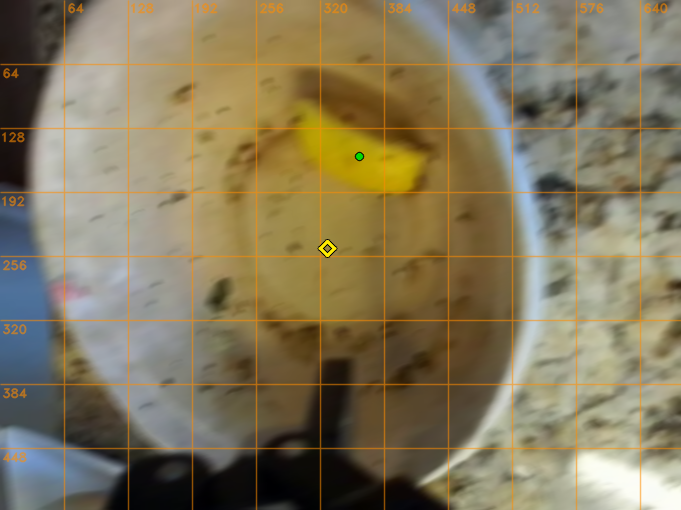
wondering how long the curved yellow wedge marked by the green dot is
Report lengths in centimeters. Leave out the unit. 5.4
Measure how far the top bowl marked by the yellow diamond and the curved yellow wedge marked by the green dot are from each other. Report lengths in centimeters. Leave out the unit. 5.2
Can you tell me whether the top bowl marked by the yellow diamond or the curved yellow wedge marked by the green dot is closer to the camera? curved yellow wedge
